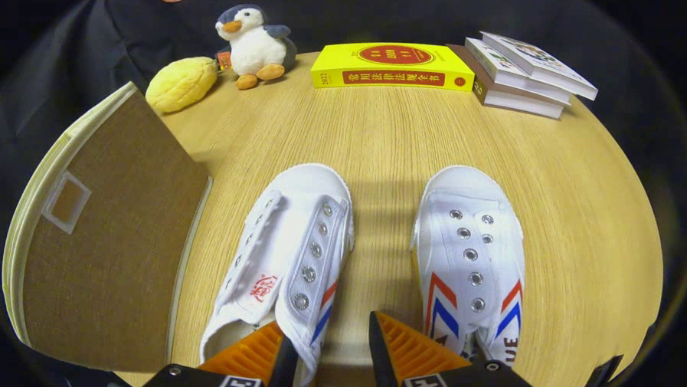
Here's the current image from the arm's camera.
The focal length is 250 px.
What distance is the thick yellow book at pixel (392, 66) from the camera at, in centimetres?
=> 34 centimetres.
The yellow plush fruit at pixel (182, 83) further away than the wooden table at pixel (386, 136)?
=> Yep.
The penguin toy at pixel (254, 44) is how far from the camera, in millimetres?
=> 378 millimetres.
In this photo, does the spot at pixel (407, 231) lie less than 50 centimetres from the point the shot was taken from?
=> Yep.
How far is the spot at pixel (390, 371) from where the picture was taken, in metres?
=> 0.07 metres.
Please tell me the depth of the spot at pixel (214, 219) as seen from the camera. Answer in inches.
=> 10 inches.
